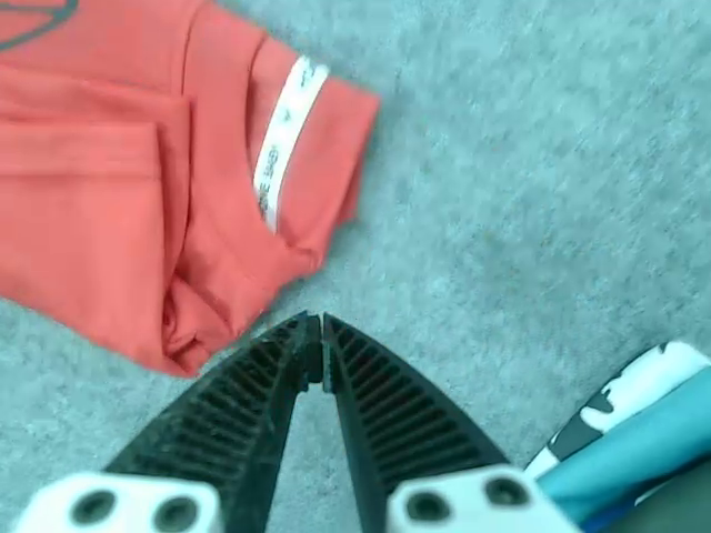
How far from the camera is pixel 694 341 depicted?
210 millimetres

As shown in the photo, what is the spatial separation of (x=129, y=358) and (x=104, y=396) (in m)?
0.03

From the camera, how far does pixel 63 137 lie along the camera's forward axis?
17.4 cm

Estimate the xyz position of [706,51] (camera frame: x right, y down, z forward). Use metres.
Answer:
(0.126, -0.075, 0.178)

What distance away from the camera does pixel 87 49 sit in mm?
169

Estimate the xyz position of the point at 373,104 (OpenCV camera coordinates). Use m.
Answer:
(0.008, -0.053, 0.172)

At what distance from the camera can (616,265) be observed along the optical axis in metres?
0.20

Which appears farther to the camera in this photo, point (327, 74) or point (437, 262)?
point (437, 262)

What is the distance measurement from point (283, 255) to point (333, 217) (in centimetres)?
2.3

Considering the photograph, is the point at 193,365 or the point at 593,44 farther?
the point at 193,365

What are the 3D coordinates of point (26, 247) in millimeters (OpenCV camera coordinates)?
(-116, -5, 182)

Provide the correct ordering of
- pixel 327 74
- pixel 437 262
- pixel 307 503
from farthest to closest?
1. pixel 307 503
2. pixel 437 262
3. pixel 327 74

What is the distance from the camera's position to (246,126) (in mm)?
176

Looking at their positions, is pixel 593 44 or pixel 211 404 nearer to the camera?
pixel 211 404

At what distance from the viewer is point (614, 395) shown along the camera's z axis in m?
0.20

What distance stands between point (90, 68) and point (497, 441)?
0.21 m

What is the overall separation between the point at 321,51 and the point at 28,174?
0.365 feet

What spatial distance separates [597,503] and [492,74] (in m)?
0.17

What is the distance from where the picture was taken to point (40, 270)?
18.4cm

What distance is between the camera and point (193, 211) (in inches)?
7.30

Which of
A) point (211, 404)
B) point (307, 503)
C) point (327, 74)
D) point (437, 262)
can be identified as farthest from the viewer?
point (307, 503)

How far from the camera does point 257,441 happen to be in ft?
0.29

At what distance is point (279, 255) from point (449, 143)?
74 mm
